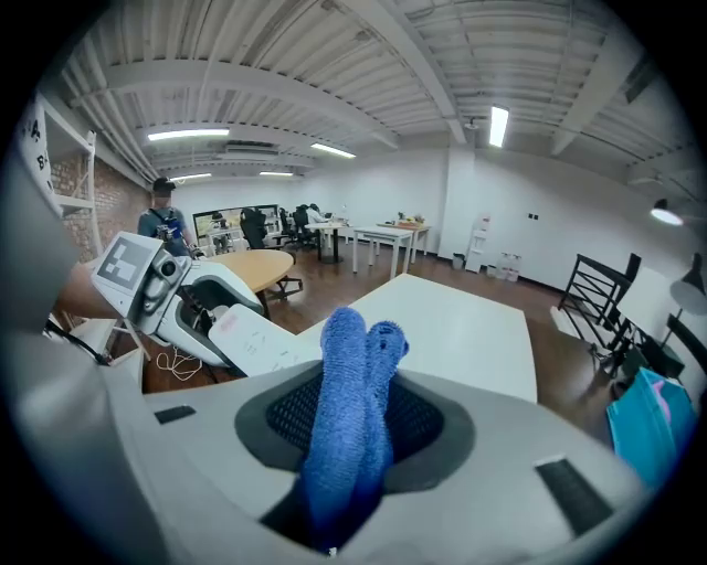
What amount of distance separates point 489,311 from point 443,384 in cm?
67.4

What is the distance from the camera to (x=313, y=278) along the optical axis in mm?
2683

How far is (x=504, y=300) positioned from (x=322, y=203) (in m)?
5.750

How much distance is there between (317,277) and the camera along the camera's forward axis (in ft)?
8.975

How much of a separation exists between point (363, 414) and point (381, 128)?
4576mm

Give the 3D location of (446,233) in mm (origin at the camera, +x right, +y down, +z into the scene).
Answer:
(2050, -1056, 3381)

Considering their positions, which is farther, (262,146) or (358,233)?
(262,146)

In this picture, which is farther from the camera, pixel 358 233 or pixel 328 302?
pixel 358 233

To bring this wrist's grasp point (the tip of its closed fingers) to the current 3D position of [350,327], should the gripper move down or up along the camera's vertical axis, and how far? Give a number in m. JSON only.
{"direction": "up", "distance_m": 0.026}

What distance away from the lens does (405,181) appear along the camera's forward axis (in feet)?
12.101

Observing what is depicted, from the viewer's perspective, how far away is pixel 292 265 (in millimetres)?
1022

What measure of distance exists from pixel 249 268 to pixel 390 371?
3.648ft

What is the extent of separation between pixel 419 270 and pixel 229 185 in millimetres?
6394

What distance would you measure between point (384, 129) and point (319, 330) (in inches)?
178.98

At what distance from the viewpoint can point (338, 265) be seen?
10.726 feet

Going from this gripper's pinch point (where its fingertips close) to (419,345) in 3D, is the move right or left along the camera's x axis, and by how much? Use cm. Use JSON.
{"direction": "right", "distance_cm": 17.5}

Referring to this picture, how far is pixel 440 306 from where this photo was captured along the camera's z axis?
1.902 ft

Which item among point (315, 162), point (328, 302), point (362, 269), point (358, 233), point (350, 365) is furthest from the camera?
point (315, 162)

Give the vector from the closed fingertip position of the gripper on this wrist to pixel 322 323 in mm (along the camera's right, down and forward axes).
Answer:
(-92, 77, 374)

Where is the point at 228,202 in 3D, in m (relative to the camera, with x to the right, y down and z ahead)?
(-4.335, -2.661, 4.543)

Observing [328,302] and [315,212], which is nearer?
[328,302]

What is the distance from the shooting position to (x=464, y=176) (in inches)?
108.31

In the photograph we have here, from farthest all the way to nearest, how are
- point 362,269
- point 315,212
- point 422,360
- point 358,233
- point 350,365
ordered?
point 315,212, point 362,269, point 358,233, point 422,360, point 350,365

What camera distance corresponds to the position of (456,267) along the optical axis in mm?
3242

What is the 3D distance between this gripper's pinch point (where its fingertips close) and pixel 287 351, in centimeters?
6.0

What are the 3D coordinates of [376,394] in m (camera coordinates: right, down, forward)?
(0.010, 0.056, 0.072)

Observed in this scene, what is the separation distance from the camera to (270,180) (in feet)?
17.141
